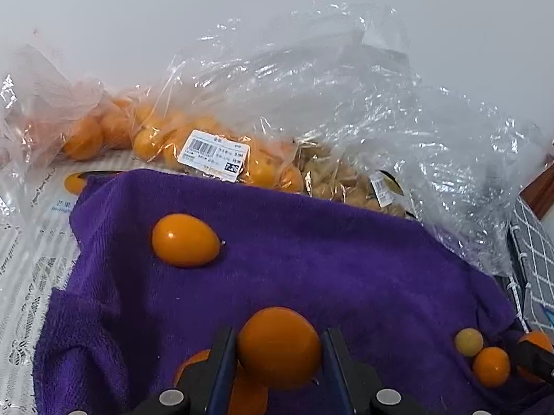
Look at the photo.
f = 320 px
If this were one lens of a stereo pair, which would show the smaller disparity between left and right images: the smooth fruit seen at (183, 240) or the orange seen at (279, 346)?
The smooth fruit
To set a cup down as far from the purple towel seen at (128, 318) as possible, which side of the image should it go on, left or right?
Right
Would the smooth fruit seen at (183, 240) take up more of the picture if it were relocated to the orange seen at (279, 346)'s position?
Yes
